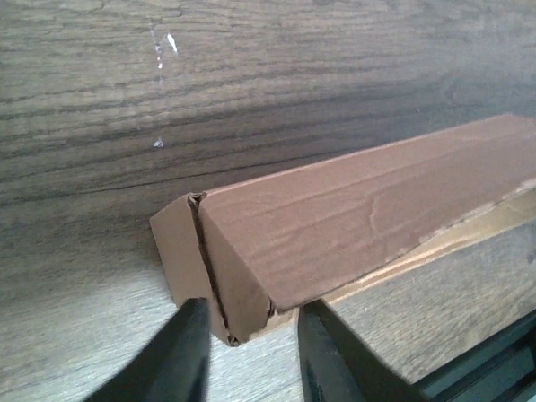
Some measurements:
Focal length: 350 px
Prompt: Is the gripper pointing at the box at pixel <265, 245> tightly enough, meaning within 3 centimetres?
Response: Yes

